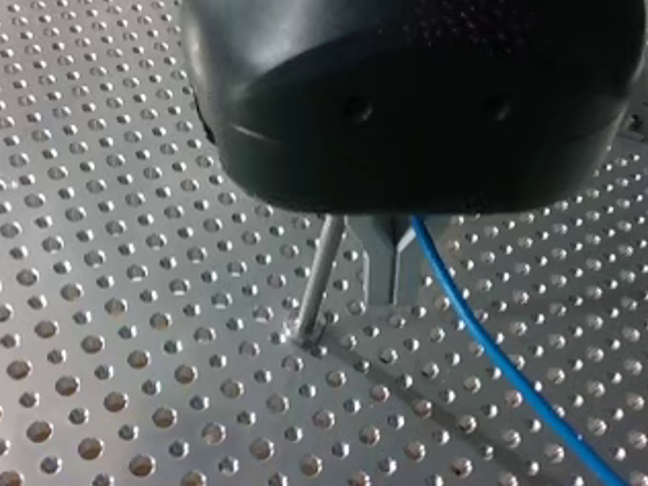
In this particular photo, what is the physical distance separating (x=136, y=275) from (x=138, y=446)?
0.276ft

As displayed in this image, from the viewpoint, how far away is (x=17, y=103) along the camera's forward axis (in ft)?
1.118

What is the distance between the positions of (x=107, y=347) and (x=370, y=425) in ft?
0.374

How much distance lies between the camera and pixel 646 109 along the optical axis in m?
0.452

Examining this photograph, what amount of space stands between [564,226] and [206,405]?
0.228 metres

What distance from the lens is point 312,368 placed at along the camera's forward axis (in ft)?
0.893

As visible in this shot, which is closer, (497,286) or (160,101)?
(497,286)

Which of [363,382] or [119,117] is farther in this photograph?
[119,117]

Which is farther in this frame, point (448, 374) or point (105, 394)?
point (448, 374)

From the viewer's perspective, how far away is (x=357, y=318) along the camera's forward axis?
293 millimetres

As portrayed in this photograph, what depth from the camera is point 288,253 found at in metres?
0.314

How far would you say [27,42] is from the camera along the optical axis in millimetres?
372

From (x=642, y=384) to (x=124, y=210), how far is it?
0.876 ft

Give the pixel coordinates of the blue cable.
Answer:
(497,355)

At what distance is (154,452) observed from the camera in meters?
0.238

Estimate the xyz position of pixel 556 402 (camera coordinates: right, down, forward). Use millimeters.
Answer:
(108, 74, 283)

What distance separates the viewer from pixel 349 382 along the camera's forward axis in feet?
0.890

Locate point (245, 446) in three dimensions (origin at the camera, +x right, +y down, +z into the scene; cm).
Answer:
(-3.1, 8.0, 24.5)
